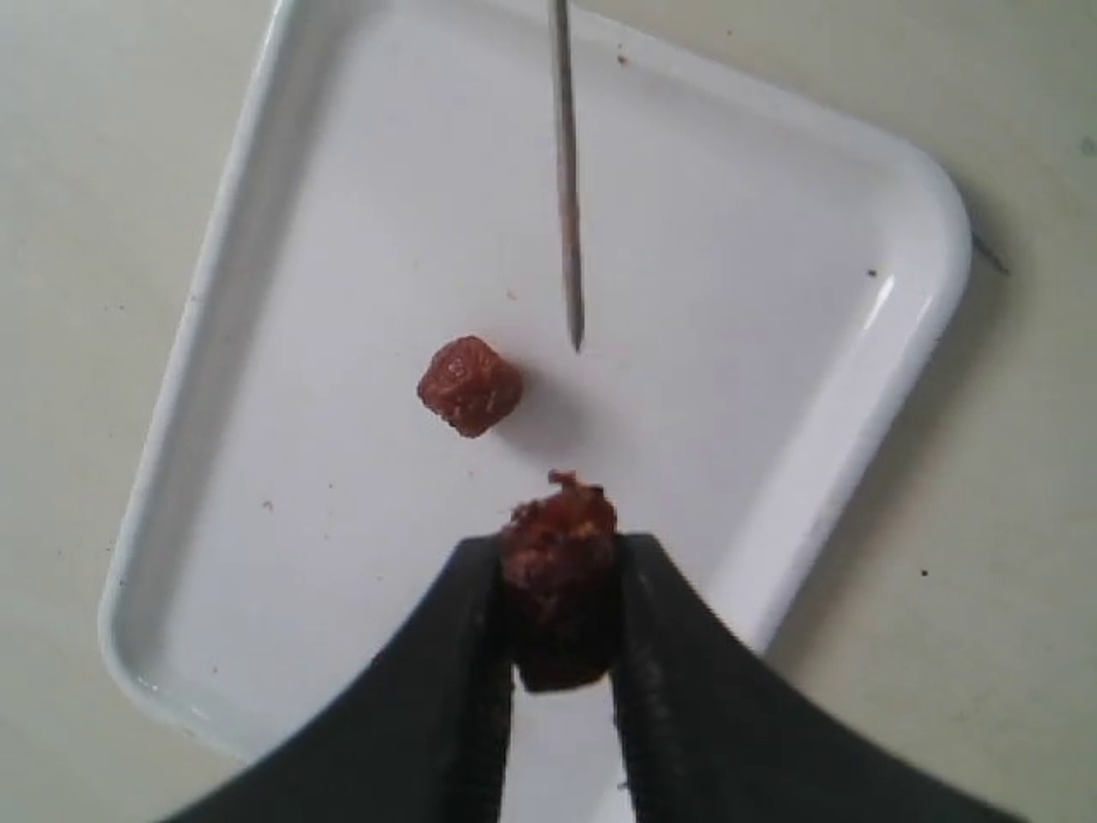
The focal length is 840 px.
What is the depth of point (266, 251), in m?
0.253
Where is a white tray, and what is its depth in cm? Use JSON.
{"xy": [779, 252], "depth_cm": 21.8}
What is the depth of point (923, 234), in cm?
20.6
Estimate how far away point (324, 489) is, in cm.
26.4
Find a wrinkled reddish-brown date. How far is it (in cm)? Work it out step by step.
Position in the image: (470, 386)
Endpoints: (434, 356), (504, 415)
Span in pixels = sqrt((504 - 434)**2 + (415 - 356)**2) = 92 px
Physical span ~ 2.5 cm
Distance from the camera = focal length * physical span / span in pixels = 840 * 2.5 / 92 = 22.8 cm
